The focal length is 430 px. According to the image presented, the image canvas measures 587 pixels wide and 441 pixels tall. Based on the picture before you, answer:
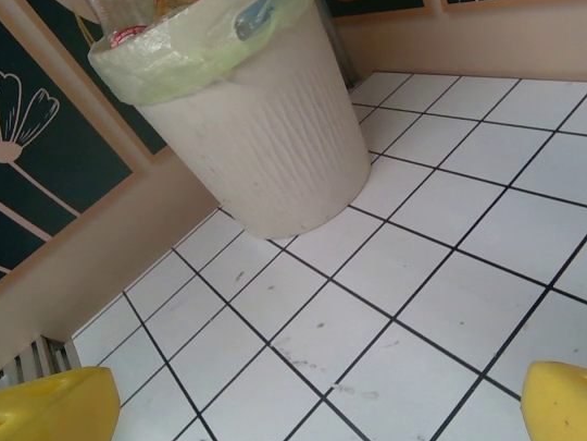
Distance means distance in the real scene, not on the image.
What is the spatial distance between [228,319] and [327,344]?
5.81 inches

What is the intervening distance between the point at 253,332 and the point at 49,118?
17.12 inches

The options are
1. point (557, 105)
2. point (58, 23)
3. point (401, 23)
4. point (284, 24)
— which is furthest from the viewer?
point (401, 23)

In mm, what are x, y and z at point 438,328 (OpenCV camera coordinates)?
(133, 98, 385)

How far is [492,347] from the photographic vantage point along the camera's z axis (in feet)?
1.145

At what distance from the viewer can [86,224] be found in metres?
0.697

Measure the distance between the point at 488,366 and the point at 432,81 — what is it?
50.5 cm

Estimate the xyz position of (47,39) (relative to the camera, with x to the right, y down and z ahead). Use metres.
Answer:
(-0.339, -0.248, 0.604)

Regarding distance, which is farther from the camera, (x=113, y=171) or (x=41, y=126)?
(x=113, y=171)

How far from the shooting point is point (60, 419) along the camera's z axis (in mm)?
75

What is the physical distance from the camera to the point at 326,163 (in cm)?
52.4

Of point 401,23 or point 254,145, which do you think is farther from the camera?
point 401,23

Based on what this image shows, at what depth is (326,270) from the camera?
0.506 m

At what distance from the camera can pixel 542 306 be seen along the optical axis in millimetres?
354

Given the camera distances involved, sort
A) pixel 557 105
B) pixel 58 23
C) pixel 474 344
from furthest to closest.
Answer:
pixel 58 23 > pixel 557 105 > pixel 474 344

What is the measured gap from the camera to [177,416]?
454mm

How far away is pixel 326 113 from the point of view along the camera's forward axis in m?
0.501

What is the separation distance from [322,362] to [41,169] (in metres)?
0.504

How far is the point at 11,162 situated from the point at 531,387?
2.314 feet

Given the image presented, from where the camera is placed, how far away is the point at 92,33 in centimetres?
63.2

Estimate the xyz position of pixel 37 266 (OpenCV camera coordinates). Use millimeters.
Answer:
(-395, 71, 672)

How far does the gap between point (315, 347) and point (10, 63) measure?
0.548 m

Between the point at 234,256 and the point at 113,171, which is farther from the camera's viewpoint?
the point at 113,171
